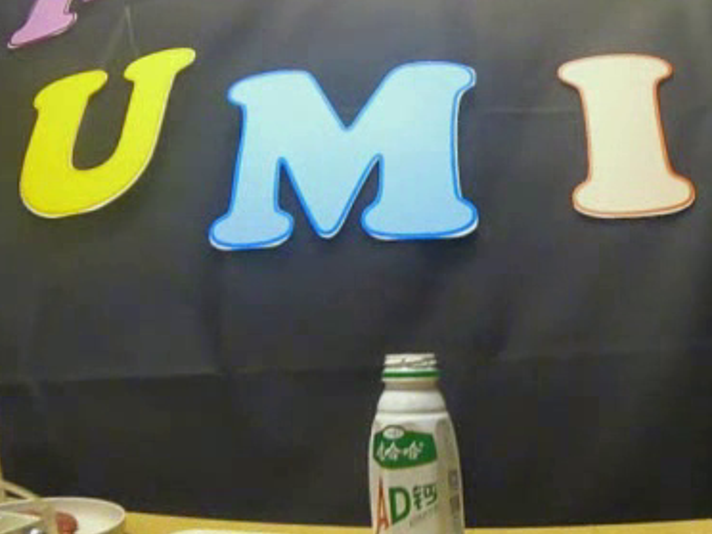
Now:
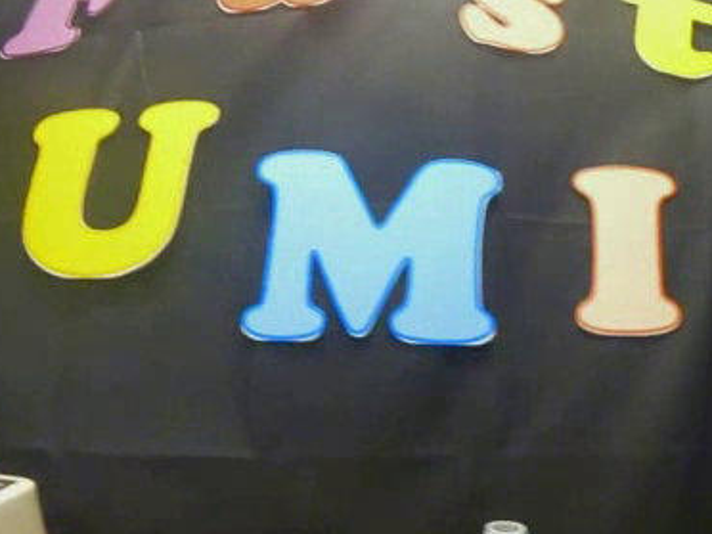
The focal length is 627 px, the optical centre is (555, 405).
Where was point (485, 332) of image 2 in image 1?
[466, 222]
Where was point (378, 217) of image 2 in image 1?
[347, 120]
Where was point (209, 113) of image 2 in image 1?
[186, 57]
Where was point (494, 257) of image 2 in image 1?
[473, 148]
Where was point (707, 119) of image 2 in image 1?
[698, 11]
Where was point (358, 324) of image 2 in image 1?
[328, 224]
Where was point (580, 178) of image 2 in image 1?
[564, 70]
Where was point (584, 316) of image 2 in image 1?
[581, 200]
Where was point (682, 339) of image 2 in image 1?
[699, 218]
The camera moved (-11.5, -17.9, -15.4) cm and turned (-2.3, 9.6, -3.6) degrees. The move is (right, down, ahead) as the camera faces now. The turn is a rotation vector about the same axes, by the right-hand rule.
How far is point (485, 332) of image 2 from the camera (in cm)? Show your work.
Match in image 1: (466, 222)
Lens distortion: too large to triangulate
Depth by eye ≈ 86.5 cm
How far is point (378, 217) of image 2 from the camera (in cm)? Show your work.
Match in image 1: (347, 120)
Lens distortion: too large to triangulate
Depth by eye ≈ 80.3 cm
